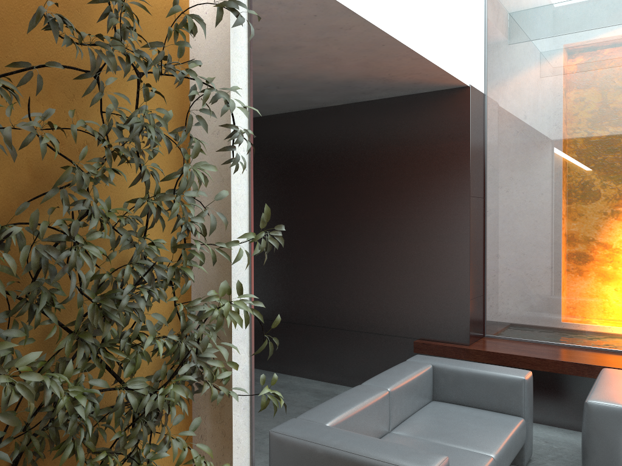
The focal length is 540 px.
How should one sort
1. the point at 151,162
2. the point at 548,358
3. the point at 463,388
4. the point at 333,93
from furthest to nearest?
the point at 333,93, the point at 548,358, the point at 463,388, the point at 151,162

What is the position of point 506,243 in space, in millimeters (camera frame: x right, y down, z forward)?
(1901, 103, 5243)

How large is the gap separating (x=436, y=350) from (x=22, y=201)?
407cm

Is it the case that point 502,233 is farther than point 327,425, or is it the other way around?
point 502,233

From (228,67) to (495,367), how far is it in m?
2.96

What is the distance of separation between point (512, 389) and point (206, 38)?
3.08 m

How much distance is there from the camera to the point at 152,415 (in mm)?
1894

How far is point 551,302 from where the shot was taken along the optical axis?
502cm

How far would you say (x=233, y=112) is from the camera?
233cm

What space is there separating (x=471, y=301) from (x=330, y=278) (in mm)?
1519

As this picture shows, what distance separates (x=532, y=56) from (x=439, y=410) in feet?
11.1

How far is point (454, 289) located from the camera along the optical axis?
505 cm

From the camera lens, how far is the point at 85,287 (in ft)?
5.88

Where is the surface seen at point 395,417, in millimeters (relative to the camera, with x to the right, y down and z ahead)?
(559, 1225, 3579)

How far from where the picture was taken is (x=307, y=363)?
19.8 ft

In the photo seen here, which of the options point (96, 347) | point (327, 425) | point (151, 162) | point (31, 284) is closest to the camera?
point (31, 284)

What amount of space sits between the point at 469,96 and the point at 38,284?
13.8 ft

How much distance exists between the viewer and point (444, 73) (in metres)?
4.51

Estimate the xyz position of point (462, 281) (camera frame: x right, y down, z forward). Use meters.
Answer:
(1.41, 0.45, 5.01)

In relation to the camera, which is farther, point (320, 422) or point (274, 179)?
point (274, 179)

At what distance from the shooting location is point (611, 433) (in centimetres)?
320

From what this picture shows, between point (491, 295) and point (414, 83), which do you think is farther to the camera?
point (491, 295)

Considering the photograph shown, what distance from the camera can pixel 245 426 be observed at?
242 cm
